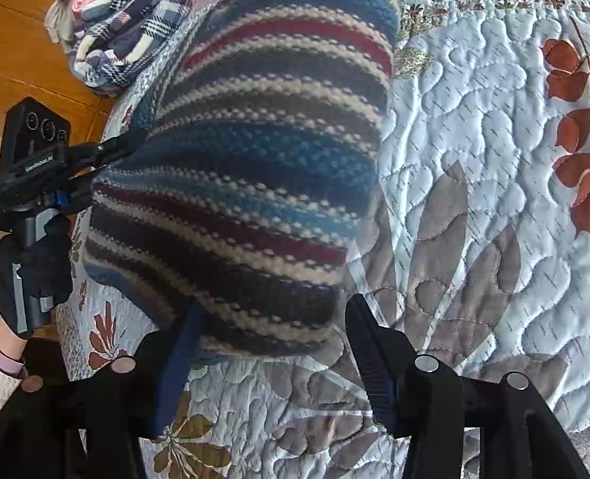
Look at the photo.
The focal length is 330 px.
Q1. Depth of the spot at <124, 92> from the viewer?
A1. approximately 24.0 inches

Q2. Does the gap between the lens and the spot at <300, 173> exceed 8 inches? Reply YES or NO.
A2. NO

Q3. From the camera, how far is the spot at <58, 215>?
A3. approximately 9.5 inches

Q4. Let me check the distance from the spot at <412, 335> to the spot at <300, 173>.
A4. approximately 3.5 inches

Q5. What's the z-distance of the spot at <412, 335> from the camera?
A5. approximately 5.6 inches

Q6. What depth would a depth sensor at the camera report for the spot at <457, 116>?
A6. approximately 5.7 inches

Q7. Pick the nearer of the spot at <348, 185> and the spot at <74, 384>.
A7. the spot at <74, 384>

